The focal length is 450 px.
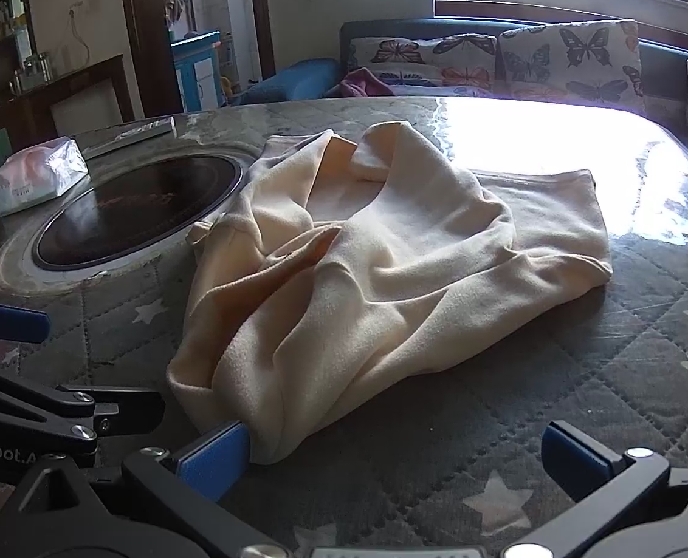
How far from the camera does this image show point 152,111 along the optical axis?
2.373m

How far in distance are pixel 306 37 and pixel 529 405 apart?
7.034ft

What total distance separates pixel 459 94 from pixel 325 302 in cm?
162.9

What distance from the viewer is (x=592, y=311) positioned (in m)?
0.210

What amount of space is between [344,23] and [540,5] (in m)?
1.168

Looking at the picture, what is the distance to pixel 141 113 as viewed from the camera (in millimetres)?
2332

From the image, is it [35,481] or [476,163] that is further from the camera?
[476,163]

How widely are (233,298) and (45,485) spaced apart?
4.78 inches

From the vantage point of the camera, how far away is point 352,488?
15.2 centimetres

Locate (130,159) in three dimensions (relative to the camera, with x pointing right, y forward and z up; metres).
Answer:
(-0.287, 0.544, 0.163)

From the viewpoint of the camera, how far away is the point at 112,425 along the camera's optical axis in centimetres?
13.9

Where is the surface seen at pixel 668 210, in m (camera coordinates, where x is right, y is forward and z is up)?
(0.256, 0.291, 0.061)

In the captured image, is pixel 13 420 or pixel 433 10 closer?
pixel 13 420

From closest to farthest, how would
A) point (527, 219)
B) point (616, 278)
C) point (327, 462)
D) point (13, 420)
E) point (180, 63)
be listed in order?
1. point (13, 420)
2. point (327, 462)
3. point (616, 278)
4. point (527, 219)
5. point (180, 63)

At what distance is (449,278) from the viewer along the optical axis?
0.212 meters

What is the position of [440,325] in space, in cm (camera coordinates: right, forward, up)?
(3.9, 18.2, -1.9)

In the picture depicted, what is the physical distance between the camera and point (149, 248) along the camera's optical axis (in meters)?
0.330

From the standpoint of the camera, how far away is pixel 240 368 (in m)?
0.156

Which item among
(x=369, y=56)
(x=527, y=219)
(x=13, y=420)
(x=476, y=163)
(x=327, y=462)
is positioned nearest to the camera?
(x=13, y=420)

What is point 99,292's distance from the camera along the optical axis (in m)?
0.285

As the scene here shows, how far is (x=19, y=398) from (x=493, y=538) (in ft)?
0.526

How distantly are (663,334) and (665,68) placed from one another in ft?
6.521

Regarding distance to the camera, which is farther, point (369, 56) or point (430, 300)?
point (369, 56)
